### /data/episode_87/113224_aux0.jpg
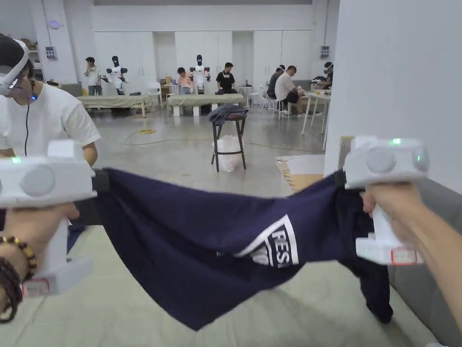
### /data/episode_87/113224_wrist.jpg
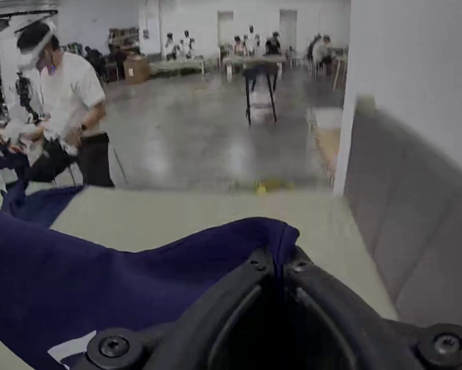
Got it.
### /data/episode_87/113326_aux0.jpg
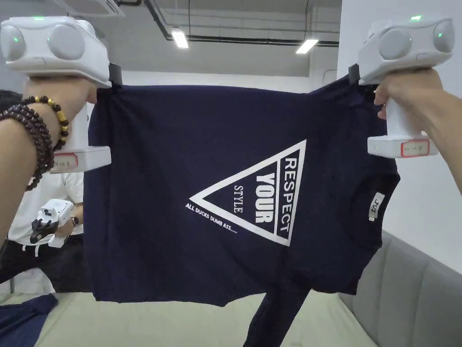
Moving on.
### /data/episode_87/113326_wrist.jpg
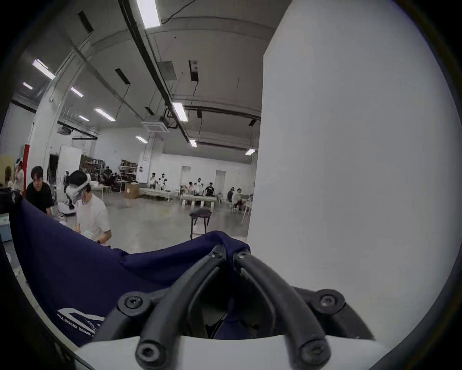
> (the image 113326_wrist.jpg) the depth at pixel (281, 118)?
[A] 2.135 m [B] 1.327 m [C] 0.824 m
C
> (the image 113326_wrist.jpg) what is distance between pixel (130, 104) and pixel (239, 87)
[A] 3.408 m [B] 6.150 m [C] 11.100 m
B
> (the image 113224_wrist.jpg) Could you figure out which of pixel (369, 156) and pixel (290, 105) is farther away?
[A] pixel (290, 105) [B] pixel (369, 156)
A
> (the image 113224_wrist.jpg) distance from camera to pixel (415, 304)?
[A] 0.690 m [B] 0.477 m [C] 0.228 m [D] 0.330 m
D
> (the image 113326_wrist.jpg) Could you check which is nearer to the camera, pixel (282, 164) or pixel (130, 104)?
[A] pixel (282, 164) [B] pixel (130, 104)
A
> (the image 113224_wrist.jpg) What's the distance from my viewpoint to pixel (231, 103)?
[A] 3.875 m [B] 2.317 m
A
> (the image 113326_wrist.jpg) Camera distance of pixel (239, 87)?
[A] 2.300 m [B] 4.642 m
B
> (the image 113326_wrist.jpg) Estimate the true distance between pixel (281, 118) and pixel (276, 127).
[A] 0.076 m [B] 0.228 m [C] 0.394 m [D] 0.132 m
A
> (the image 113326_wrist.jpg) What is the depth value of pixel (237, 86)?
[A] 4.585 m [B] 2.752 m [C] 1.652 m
A
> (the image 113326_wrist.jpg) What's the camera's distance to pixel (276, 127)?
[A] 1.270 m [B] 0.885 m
B
